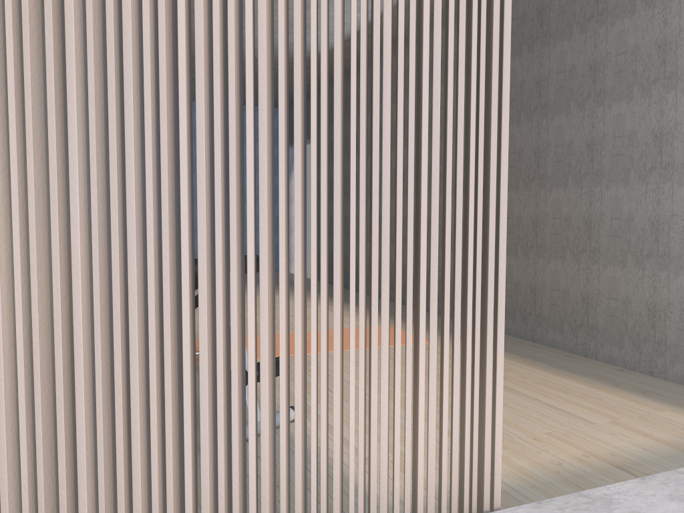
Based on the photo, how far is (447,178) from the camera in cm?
126

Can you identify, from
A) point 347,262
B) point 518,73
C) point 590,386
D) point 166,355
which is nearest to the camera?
point 166,355

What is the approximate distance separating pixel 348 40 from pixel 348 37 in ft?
0.31

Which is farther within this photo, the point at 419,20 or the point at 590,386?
the point at 590,386

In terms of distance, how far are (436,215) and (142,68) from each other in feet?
2.10

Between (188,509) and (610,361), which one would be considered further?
(610,361)

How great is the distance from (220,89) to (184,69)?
7 centimetres

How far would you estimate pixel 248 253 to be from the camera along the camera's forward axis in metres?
1.10

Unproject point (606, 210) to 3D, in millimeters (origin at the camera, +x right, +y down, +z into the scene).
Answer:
(1664, -287, 3721)

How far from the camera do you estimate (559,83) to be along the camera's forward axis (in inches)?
160

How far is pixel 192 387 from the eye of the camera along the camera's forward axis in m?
1.09

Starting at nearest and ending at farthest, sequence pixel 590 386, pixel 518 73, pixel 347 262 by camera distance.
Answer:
pixel 590 386, pixel 518 73, pixel 347 262

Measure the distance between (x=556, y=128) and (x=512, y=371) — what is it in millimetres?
1728

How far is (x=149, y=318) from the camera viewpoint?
1043mm

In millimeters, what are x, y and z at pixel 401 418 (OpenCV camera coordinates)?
(274, 743, 2719)

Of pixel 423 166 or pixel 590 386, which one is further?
pixel 590 386

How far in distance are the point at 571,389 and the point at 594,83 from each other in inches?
77.0

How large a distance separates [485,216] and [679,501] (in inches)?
32.0

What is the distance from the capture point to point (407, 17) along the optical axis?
216 inches

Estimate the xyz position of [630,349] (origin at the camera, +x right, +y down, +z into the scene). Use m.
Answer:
(1.75, 0.56, 3.58)

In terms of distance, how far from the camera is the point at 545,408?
287 centimetres

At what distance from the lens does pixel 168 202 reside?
3.42ft

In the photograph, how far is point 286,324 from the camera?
115 centimetres
